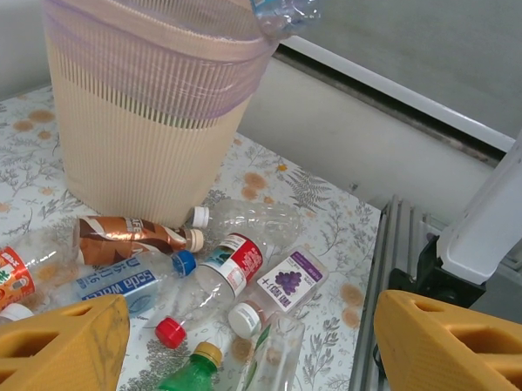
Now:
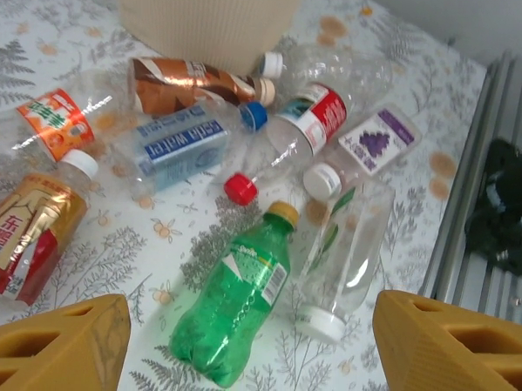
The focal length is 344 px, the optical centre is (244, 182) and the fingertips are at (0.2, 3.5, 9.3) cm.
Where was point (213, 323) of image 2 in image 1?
out of view
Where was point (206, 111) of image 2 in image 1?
[141, 262]
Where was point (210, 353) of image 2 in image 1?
out of view
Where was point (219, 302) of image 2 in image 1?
out of view
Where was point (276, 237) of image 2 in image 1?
[202, 378]
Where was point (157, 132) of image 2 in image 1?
[95, 284]
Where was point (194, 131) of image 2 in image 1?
[129, 282]
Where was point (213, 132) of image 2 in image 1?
[146, 281]
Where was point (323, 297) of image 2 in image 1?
out of view
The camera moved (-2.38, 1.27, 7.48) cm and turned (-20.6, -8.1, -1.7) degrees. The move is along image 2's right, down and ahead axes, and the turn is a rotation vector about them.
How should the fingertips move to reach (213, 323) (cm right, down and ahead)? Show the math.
Same point in image 1: out of view, so can't triangulate
Depth ≈ 25.7 cm
Right of the camera = (x - centre x) × depth / focal length = (213 - 244) × 25.7 / 344 = -2.3 cm
Down from the camera = (y - centre y) × depth / focal length = (323 - 182) × 25.7 / 344 = 10.5 cm
Offset = (right, down, depth) - fingertips = (-2.3, 10.5, 25.7) - (0.2, 3.5, 9.3) = (-2.5, 7.0, 16.4) cm
Between the fingers? no
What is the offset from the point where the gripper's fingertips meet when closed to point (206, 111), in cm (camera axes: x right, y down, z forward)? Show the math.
Same point in image 1: (141, 262)
Lens distortion: small, but the point shifts too little to triangulate reliably
Depth ≈ 33.8 cm
Right of the camera = (x - centre x) × depth / focal length = (206 - 244) × 33.8 / 344 = -3.7 cm
Down from the camera = (y - centre y) × depth / focal length = (111 - 182) × 33.8 / 344 = -7.0 cm
Offset = (right, down, depth) - fingertips = (-3.7, -7.0, 33.8) - (0.2, 3.5, 9.3) = (-3.9, -10.5, 24.5) cm
Between the fingers? no
